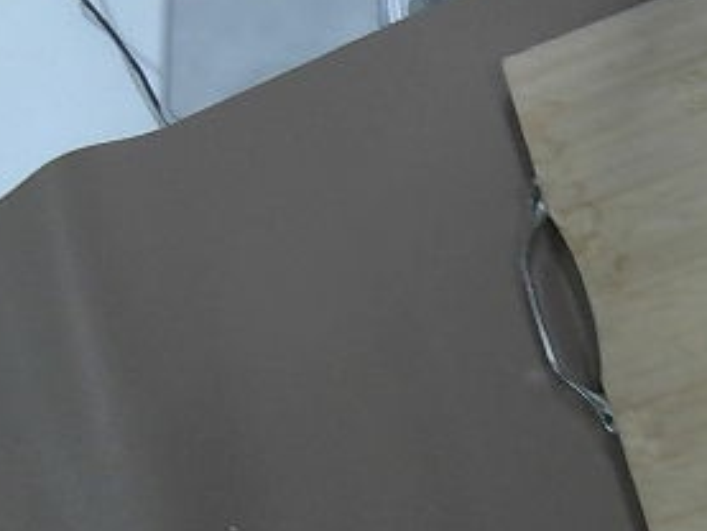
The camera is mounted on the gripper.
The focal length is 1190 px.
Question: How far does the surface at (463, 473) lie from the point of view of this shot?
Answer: 47.0 cm

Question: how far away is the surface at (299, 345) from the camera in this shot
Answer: 52.6 cm

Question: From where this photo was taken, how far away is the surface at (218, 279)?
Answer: 55.8 cm

